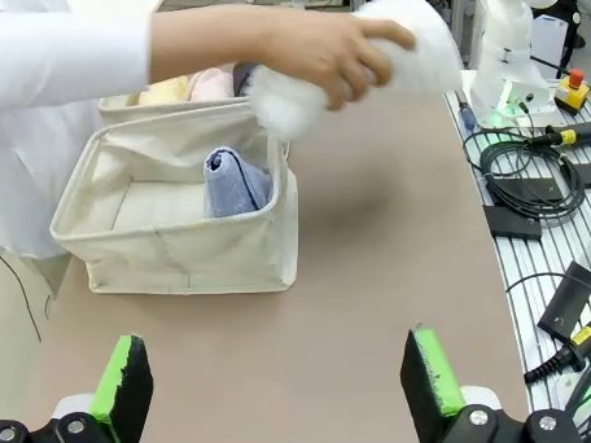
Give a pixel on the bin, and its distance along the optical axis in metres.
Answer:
(176,253), 0.518 metres

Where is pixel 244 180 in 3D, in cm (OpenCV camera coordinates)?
(-5.3, -4.3, 48.5)

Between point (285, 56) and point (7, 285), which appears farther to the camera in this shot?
point (7, 285)

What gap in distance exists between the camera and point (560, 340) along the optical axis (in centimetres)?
63.7

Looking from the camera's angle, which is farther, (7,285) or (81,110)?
(7,285)

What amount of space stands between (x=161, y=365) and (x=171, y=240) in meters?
0.152

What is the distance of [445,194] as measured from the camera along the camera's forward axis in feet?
2.188

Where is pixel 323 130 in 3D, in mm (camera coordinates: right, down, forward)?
(48, -153, 778)

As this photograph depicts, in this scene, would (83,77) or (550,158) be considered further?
(550,158)

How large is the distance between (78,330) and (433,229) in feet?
1.616

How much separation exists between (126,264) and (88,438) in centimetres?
48.5

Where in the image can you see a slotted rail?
[564,241]

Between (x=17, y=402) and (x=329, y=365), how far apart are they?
4.684 ft

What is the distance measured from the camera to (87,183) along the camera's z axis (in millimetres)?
618

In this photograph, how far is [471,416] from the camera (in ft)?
0.317

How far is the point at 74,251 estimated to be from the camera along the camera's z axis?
0.516 m

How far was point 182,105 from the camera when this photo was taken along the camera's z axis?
0.639 meters

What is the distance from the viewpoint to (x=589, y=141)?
914 mm

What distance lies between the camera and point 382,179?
2.275 feet
